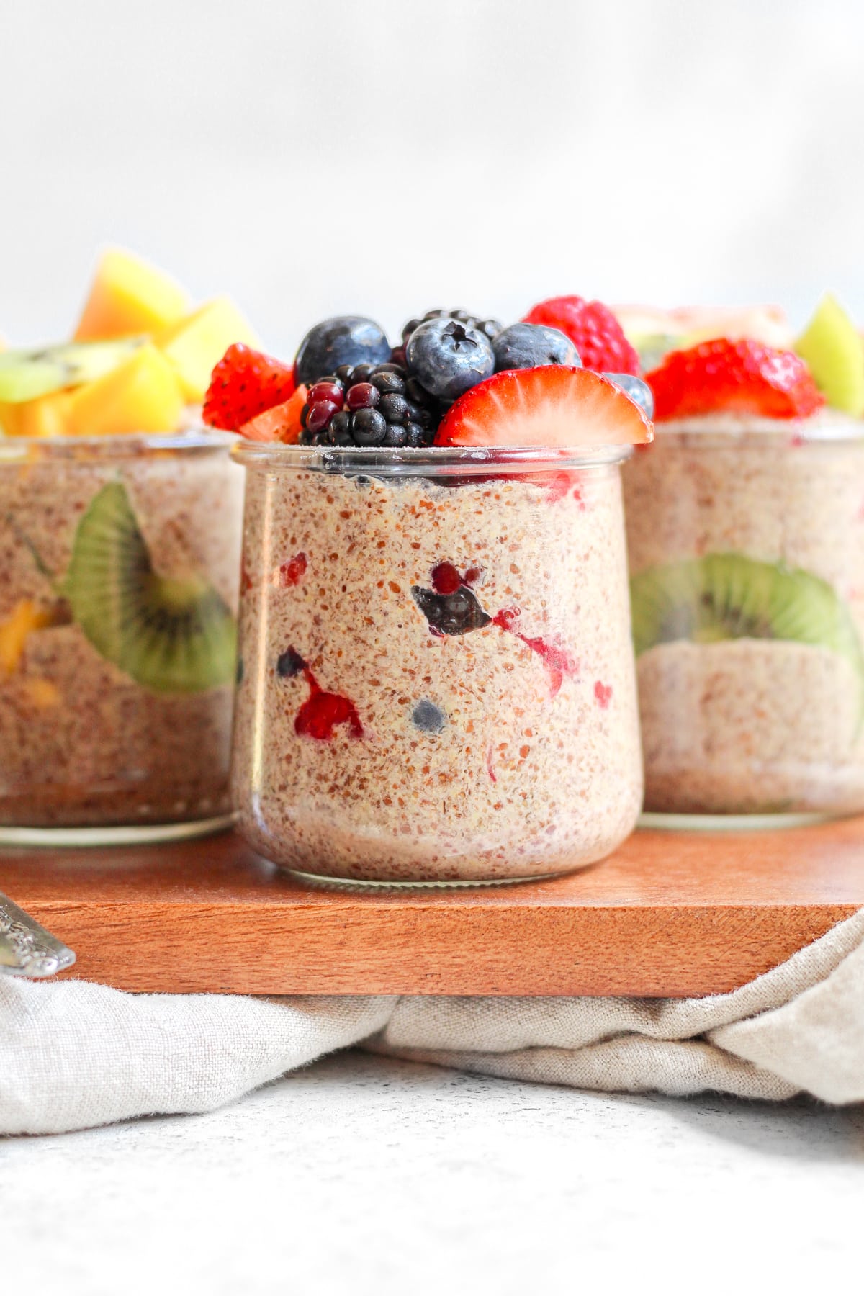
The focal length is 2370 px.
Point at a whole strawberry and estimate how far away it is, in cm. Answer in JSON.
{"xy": [734, 381], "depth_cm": 49.3}
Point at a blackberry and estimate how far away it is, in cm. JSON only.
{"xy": [369, 408], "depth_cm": 43.8}
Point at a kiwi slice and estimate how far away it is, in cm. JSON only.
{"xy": [145, 604], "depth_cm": 49.3}
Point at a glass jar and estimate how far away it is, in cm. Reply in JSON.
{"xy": [434, 665], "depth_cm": 43.9}
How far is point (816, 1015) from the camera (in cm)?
42.1
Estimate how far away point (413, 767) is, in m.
0.44
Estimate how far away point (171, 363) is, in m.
0.50
